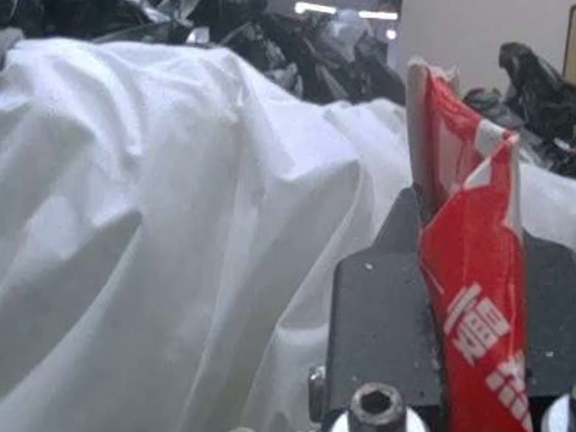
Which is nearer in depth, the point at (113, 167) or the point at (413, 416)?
The point at (413, 416).
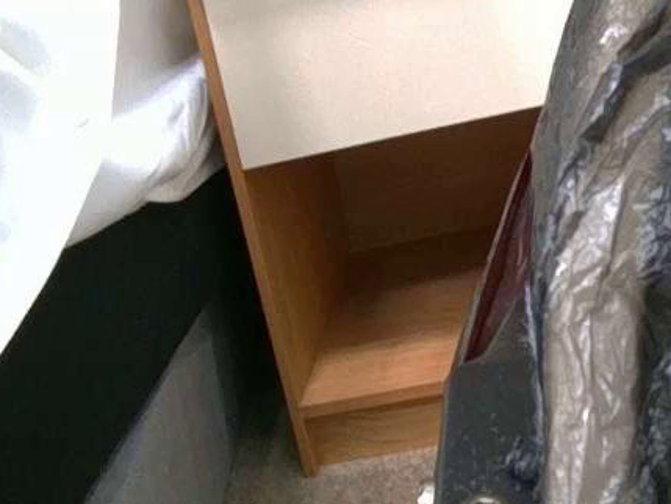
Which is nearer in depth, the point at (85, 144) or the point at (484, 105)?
The point at (85, 144).
